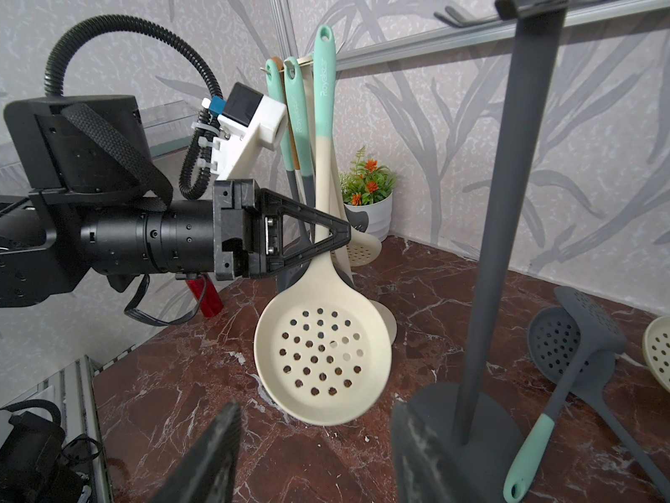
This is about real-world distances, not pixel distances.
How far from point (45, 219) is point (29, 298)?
55mm

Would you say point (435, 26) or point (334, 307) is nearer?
point (334, 307)

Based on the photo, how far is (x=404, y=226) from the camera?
76.1 centimetres

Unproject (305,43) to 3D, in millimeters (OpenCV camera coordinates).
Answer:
(-78, -485, 706)

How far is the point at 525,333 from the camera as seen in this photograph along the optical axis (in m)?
0.472

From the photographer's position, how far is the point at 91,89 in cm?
49.3

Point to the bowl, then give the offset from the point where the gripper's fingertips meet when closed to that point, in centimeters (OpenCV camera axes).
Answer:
(323, 356), offset (-0.3, 2.3, 11.9)

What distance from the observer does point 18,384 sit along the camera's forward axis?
520 mm

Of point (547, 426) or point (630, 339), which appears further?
point (630, 339)

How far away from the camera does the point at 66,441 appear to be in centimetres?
43.5

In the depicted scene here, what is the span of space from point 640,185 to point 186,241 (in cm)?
59.8

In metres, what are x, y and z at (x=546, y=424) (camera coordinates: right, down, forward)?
(0.242, 0.186, 0.345)

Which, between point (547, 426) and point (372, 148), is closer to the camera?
point (547, 426)

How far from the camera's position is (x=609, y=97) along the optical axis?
0.418 metres

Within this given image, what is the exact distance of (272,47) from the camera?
2.353 ft

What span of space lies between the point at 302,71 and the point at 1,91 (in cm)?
52.2

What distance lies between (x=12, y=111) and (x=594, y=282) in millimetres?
755

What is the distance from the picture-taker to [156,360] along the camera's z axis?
1.794 feet
